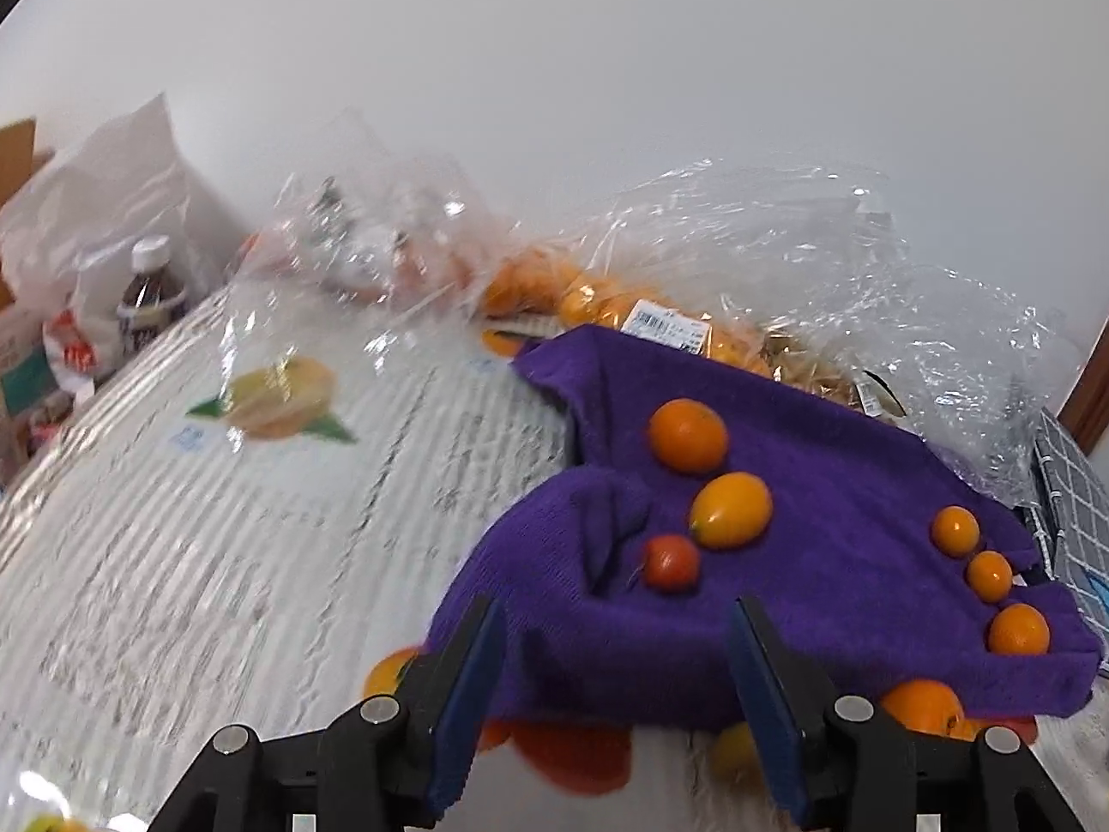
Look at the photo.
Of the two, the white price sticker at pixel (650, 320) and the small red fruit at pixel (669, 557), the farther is the white price sticker.
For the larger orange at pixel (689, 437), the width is 4 centimeters.
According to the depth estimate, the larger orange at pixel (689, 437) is 26 centimeters from the camera.
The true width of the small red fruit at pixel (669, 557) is 2 centimeters.
